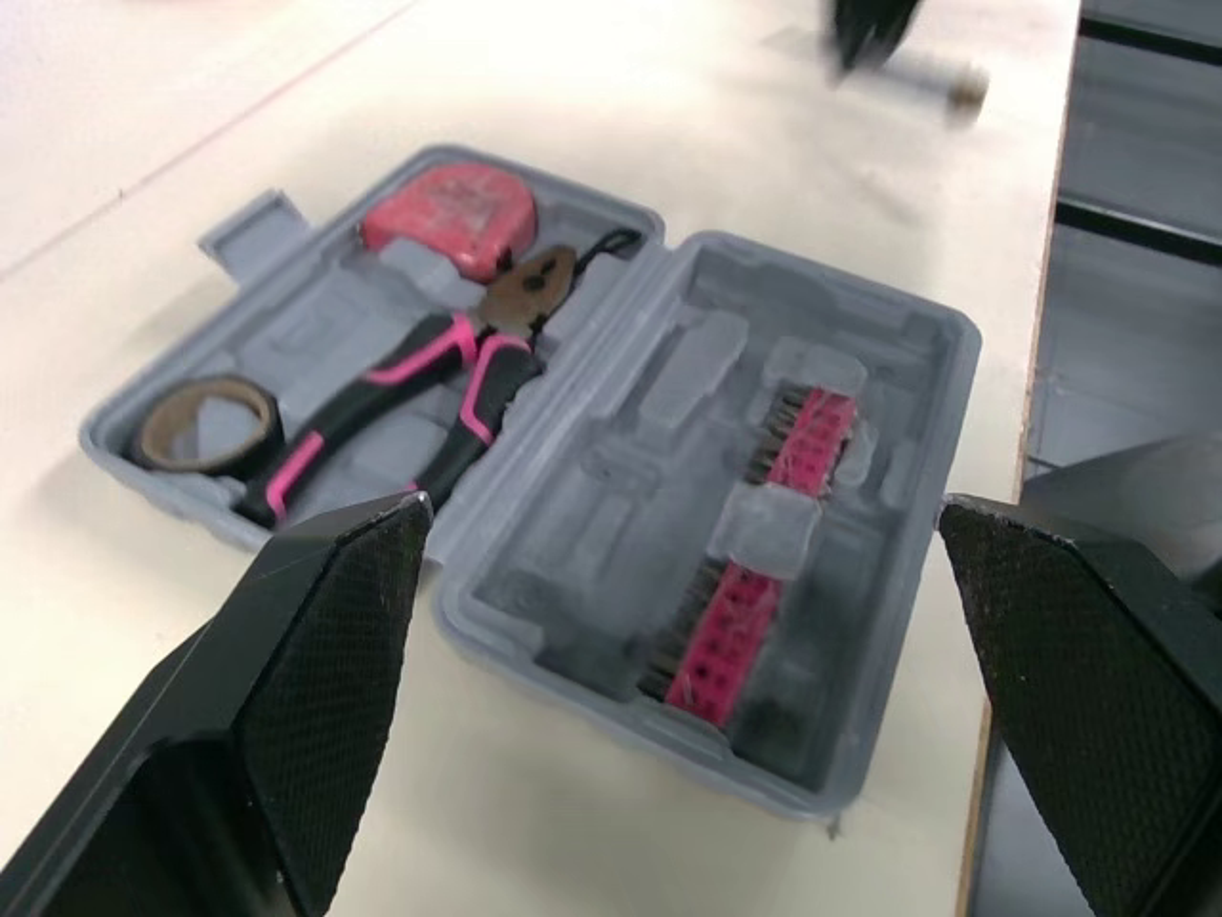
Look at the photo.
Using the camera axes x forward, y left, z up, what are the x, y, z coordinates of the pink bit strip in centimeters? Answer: [26.4, 5.4, 4.2]
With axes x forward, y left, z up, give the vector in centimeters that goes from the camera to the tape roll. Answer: [24.4, 14.5, 1.2]
